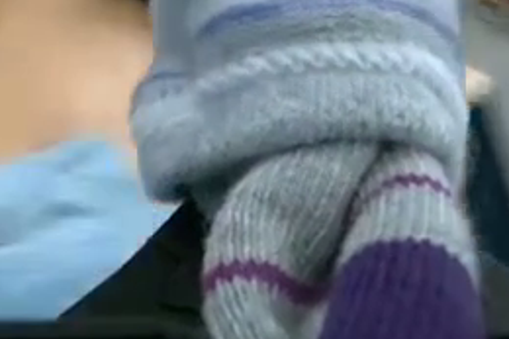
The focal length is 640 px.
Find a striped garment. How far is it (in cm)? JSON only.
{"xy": [300, 106], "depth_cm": 7.5}
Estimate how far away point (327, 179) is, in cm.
7.3
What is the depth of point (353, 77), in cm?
7.7
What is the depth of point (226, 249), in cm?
7.0
